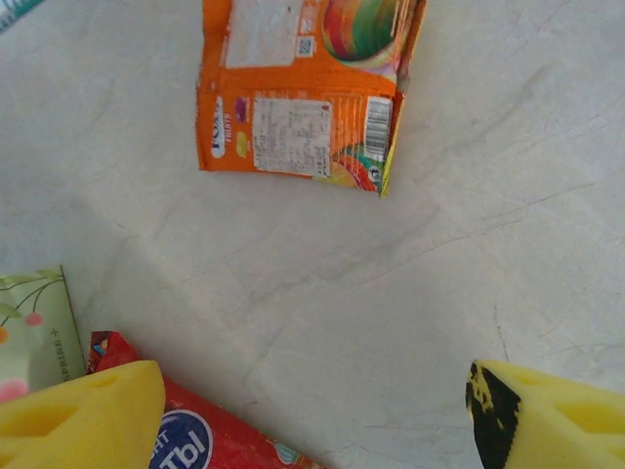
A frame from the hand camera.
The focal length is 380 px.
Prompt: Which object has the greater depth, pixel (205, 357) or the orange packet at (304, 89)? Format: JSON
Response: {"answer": "pixel (205, 357)"}

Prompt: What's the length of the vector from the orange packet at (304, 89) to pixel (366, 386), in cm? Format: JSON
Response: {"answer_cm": 20.1}

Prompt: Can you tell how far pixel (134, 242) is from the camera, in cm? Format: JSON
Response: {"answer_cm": 35.2}

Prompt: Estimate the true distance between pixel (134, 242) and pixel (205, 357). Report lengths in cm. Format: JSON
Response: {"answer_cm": 12.5}

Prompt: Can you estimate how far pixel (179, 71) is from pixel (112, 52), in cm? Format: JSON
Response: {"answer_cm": 8.8}

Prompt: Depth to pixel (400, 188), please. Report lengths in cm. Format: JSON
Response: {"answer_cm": 25.0}

